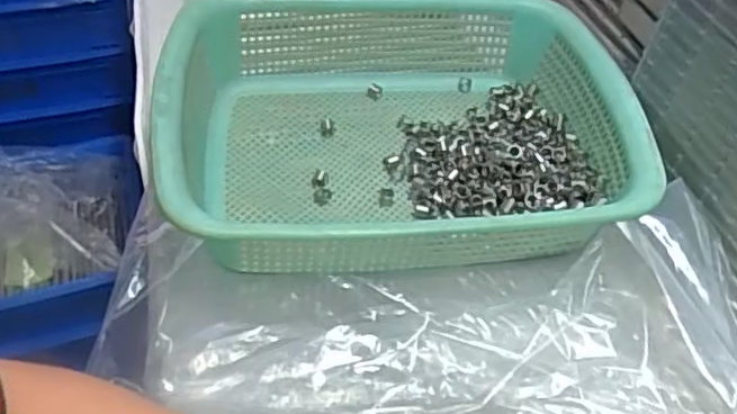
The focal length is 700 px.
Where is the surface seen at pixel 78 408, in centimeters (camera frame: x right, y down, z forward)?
(-12.6, 8.7, 31.9)

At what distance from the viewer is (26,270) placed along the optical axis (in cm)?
98.1

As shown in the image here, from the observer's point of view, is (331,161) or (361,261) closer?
(361,261)

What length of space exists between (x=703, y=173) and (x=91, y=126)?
3.548 feet

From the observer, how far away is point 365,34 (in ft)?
1.725

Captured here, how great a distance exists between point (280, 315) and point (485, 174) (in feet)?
0.562

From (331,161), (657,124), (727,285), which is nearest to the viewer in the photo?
(727,285)

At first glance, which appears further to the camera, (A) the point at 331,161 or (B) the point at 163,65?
(A) the point at 331,161

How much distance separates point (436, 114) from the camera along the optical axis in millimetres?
530

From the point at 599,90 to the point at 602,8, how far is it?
12.0 cm

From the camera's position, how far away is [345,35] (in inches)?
20.60

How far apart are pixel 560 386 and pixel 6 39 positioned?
104.2cm

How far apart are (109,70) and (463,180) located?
2.904 feet

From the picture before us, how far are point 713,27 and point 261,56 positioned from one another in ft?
1.027

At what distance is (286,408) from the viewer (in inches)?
14.57

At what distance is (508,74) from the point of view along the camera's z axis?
1.813ft

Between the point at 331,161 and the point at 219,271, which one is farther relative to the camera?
the point at 331,161

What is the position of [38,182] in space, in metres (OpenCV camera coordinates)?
(-0.485, -0.038, 1.045)

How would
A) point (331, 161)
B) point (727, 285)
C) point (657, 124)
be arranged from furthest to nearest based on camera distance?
point (331, 161), point (657, 124), point (727, 285)

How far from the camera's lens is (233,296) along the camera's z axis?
41.2cm

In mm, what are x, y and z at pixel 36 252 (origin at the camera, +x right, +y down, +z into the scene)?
(-452, 59, 978)

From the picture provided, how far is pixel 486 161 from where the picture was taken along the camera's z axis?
1.582 ft

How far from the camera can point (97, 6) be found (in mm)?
1094
